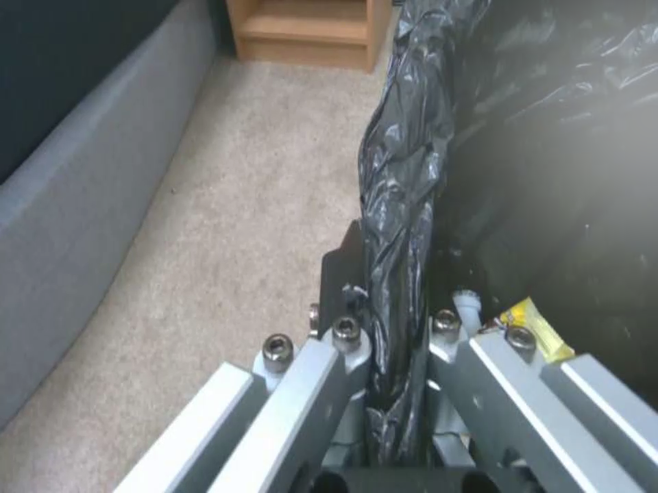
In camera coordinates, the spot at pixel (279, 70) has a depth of 89.3 cm.
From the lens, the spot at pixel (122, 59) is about 55.3 cm away.
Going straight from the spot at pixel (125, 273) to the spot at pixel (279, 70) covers 56.0 cm.
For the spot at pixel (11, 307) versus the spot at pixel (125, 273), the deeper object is the spot at pixel (125, 273).
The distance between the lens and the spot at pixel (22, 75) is 40.2 cm.
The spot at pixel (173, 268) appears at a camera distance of 55.3 cm.
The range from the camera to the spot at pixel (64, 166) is 43.2 cm.
